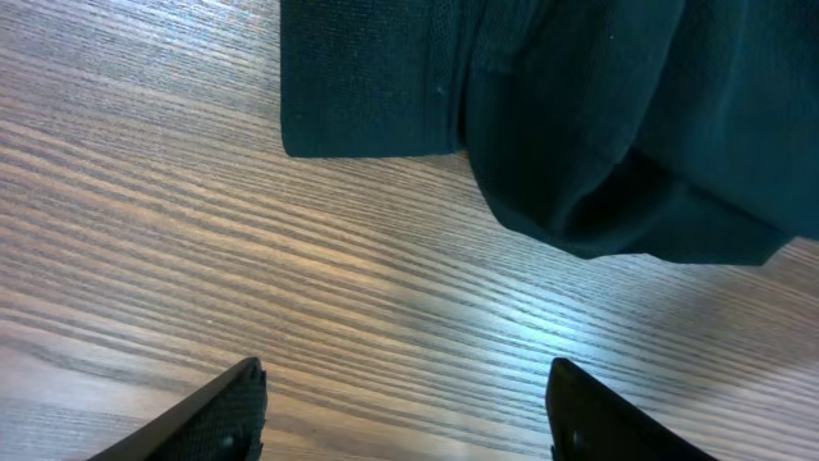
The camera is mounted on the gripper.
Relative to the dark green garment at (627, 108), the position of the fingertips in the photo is lower.
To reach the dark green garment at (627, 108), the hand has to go right.
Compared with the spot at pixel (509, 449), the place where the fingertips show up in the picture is higher.
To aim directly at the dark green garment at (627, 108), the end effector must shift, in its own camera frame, up.
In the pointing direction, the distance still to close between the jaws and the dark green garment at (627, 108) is 7.9cm.
